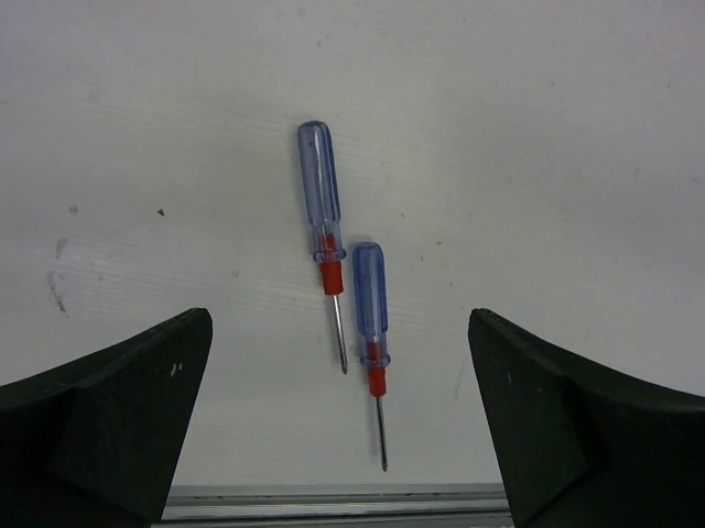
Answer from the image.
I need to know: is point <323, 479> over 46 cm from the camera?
no
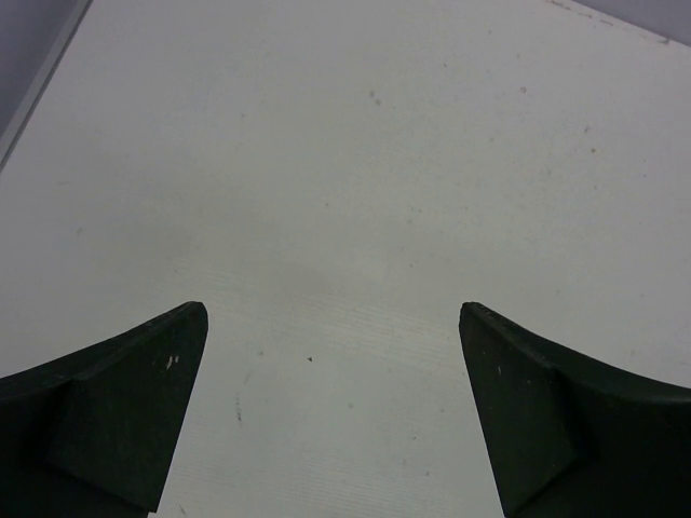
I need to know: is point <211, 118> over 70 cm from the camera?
no
